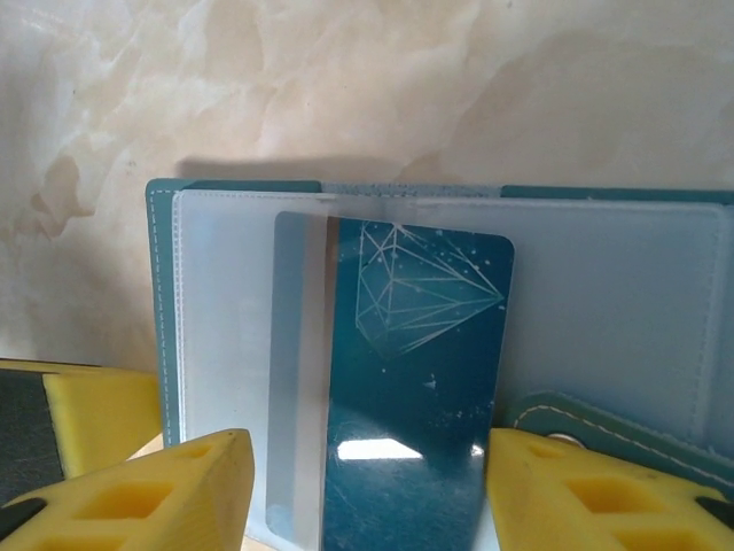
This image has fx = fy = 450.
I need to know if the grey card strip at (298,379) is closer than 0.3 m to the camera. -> yep
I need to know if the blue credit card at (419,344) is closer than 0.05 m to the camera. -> nope
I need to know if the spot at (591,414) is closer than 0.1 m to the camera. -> yep
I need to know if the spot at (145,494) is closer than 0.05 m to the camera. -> nope
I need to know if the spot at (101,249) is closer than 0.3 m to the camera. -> yep
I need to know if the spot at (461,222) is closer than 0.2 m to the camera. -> yep
